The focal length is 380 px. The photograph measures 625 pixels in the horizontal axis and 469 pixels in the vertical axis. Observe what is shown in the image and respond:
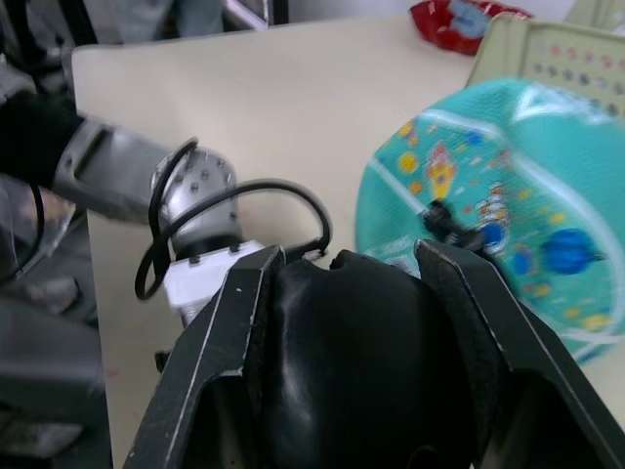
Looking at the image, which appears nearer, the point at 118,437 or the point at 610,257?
the point at 610,257

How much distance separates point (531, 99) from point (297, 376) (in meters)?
0.193

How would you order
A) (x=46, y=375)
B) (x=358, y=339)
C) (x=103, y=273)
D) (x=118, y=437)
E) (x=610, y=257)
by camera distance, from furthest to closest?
1. (x=46, y=375)
2. (x=103, y=273)
3. (x=118, y=437)
4. (x=610, y=257)
5. (x=358, y=339)

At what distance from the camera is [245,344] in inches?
2.45

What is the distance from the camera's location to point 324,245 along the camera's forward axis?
0.706 ft

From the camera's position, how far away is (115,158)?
25.8 centimetres

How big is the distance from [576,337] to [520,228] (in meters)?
0.056

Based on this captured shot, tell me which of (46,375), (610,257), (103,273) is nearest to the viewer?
(610,257)

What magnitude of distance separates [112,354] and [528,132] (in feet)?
0.940

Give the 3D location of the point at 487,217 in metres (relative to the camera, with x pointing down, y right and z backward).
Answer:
(-0.006, 0.086, -0.185)

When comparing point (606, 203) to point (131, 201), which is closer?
point (606, 203)

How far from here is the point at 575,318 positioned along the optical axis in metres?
0.164

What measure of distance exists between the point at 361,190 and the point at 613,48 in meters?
0.357

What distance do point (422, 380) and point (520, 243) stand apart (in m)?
0.130

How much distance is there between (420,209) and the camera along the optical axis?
0.735ft

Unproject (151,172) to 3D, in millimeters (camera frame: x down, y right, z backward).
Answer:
(-39, -110, -260)

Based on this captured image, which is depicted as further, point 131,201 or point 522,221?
point 131,201

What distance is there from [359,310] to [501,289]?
2.6 centimetres

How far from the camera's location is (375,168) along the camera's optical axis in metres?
0.255

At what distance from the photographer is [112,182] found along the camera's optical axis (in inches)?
10.07

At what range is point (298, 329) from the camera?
71 millimetres

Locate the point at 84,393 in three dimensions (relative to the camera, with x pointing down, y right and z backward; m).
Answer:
(0.189, -0.261, -0.428)

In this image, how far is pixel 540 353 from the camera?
59 millimetres
